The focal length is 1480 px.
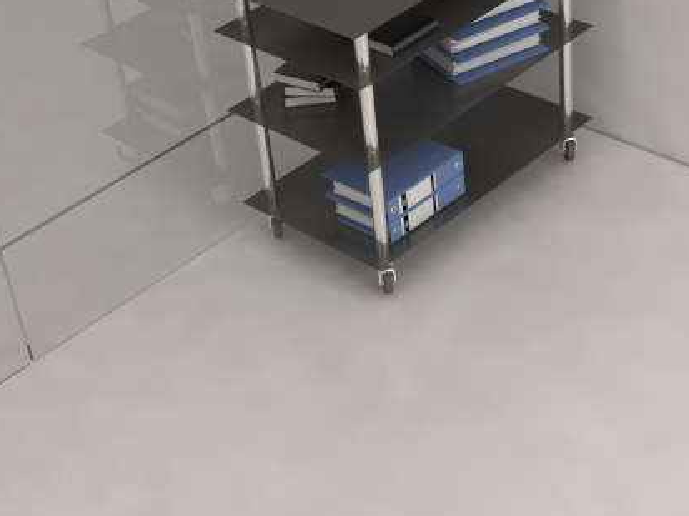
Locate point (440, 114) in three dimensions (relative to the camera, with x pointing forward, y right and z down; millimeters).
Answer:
(4113, 267, -400)

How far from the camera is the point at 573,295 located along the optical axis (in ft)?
13.6

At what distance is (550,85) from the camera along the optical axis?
487cm

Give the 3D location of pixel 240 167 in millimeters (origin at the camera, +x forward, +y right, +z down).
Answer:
(4469, -314, -274)

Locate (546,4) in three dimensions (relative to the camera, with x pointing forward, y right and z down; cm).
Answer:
(425, 58, -73)

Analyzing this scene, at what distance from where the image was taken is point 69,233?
4.07 metres

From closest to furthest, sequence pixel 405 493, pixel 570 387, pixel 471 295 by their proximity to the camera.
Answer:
pixel 405 493 < pixel 570 387 < pixel 471 295

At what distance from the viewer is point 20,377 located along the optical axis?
4.10 metres

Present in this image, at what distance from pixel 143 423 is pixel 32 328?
46 cm

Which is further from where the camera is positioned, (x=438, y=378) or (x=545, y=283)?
(x=545, y=283)

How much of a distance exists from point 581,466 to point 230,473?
2.87 ft

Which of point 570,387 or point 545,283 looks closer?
point 570,387

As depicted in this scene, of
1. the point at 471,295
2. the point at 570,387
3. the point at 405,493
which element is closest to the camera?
the point at 405,493

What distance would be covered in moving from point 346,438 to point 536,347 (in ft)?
1.96

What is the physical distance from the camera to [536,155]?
4.48 metres

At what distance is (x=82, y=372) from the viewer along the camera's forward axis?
4.09m

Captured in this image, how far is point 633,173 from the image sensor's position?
4593 mm

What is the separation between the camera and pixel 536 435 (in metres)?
3.71

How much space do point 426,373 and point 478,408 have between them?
0.20 meters

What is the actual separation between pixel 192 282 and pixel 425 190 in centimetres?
75

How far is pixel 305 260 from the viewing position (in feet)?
14.4

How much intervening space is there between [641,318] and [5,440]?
174cm
